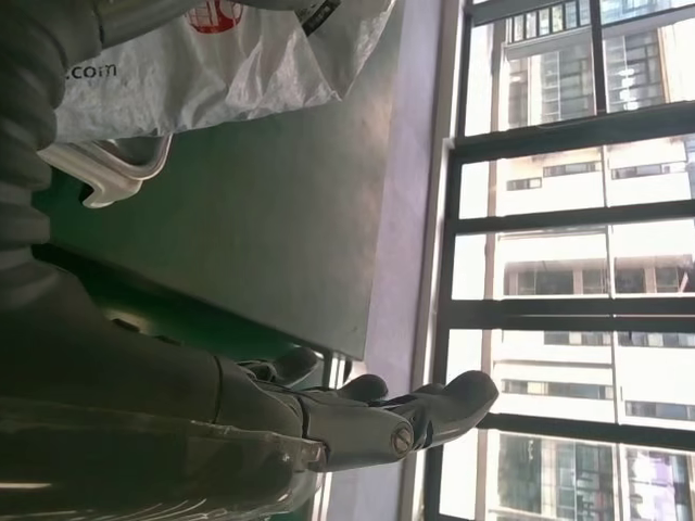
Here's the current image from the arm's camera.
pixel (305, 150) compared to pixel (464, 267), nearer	pixel (305, 150)
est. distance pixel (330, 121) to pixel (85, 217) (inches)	10.8
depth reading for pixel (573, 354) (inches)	56.2
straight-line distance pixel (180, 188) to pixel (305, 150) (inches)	6.0
